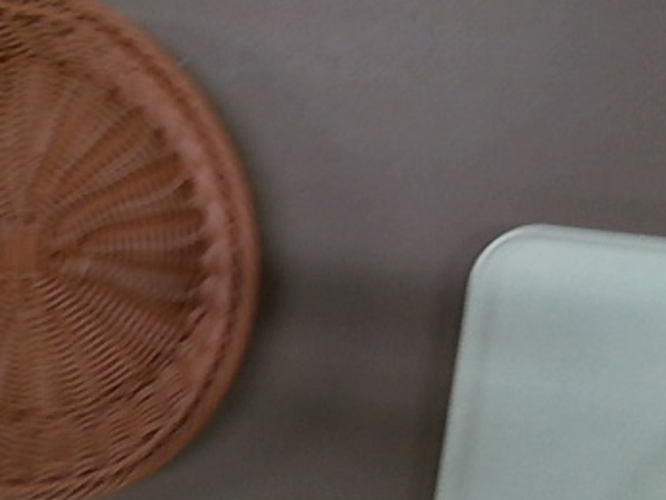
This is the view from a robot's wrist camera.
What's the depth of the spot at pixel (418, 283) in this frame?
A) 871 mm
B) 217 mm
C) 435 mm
C
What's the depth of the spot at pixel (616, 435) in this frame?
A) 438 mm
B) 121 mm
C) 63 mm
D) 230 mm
A
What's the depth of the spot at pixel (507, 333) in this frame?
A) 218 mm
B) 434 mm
B
